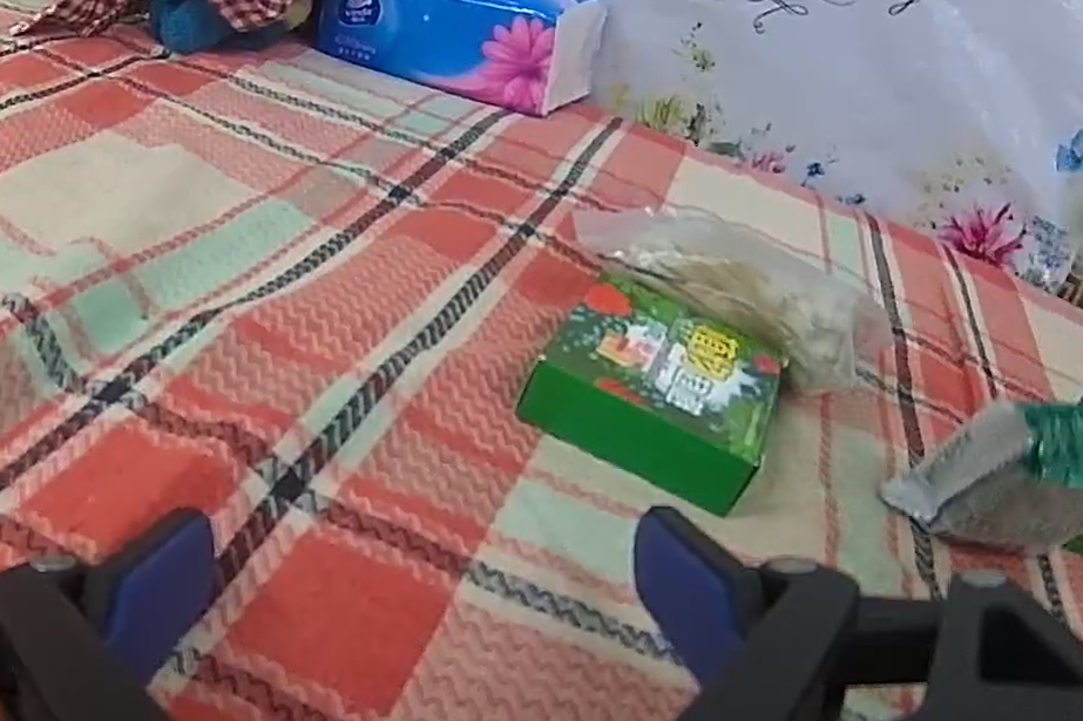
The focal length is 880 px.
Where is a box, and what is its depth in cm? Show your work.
Location: (641, 381)
Opposite edges: (552, 338), (765, 441)
Size in the image = √((765 - 552)² + (441 - 338)²) = 237 px
True size ≈ 5.9 cm
Distance from the camera = focal length × true size / size in the image = 880 × 5.9 / 237 = 21.9 cm
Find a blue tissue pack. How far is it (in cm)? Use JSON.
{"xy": [510, 38], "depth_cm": 41.4}
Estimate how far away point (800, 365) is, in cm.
23.6
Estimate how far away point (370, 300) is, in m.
0.245
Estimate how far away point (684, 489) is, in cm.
20.2
